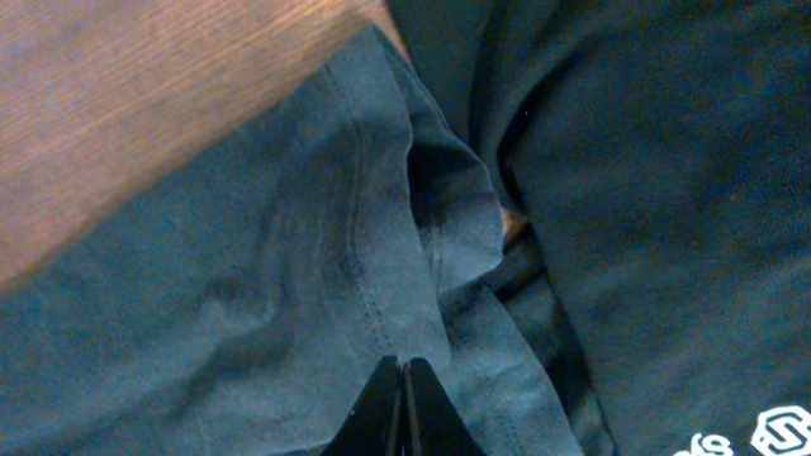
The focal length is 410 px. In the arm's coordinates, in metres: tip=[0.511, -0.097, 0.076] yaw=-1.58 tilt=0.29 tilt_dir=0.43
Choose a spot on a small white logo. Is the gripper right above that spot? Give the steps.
Small white logo: at (781, 437)
Where the gripper would land: (418, 310)
Error right in the image ≈ 0.138 m
Error up in the image ≈ -0.055 m
Image right, in the arm's axes = (cos(yaw), sin(yaw)) = (cos(-1.58), sin(-1.58)) = (-0.009, -1.000)
Image up, in the arm's axes = (-sin(yaw), cos(yaw)) = (1.000, -0.009)
Move = error right × image right + error up × image up = 0.138 × (-0.009, -1.000) + (-0.055) × (1.000, -0.009) = (-0.056, -0.138) m
New position = tip + move = (0.511, -0.097) + (-0.056, -0.138) = (0.455, -0.235) m
Length of the move = √((-0.056)² + (-0.138)²) = 0.149 m
Lined up (within 0.02 m)? 0.149 ≥ 0.02, so no
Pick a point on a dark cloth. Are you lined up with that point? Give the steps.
Dark cloth: at (626, 103)
Where the gripper would land: (418, 310)
Error right in the image ≈ 0.068 m
Error up in the image ≈ 0.070 m
Image right, in the arm's axes = (cos(yaw), sin(yaw)) = (cos(-1.58), sin(-1.58)) = (-0.009, -1.000)
Image up, in the arm's axes = (-sin(yaw), cos(yaw)) = (1.000, -0.009)
Move = error right × image right + error up × image up = 0.068 × (-0.009, -1.000) + 0.070 × (1.000, -0.009) = (0.069, -0.069) m
New position = tip + move = (0.511, -0.097) + (0.069, -0.069) = (0.580, -0.166) m
Length of the move = √(0.069² + (-0.069)²) = 0.098 m
Lined up (within 0.02 m)? 0.098 ≥ 0.02, so no
